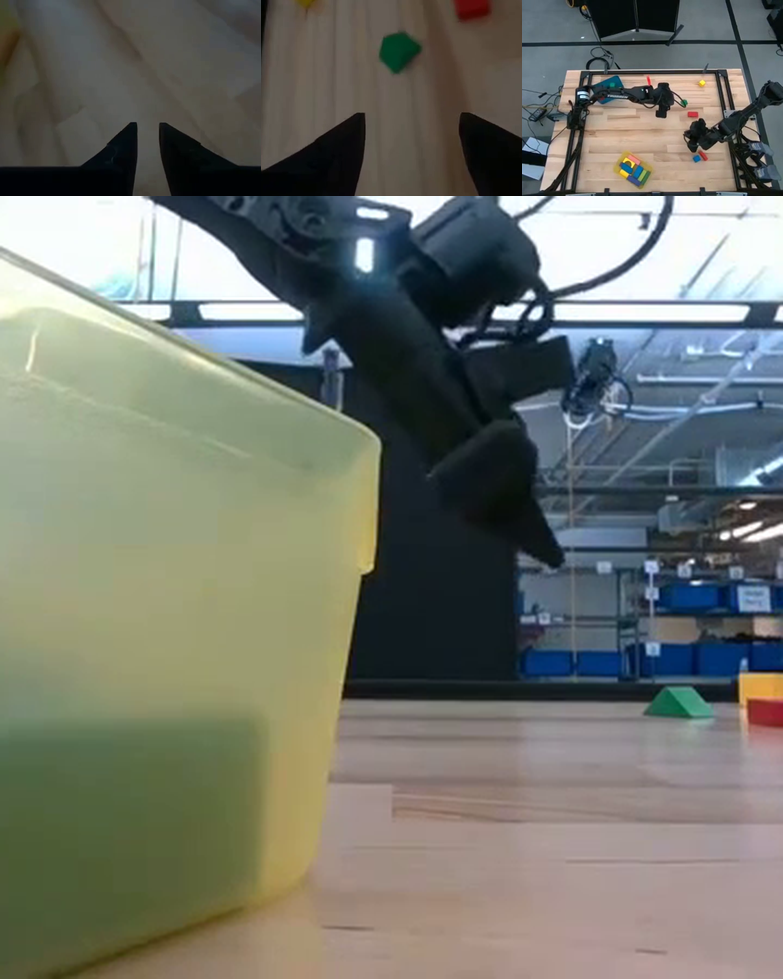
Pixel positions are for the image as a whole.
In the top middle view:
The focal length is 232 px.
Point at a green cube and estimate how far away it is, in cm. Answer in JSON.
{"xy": [398, 52], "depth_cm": 23.7}
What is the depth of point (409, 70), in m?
0.237
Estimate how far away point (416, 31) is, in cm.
24.6
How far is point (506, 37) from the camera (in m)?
0.207
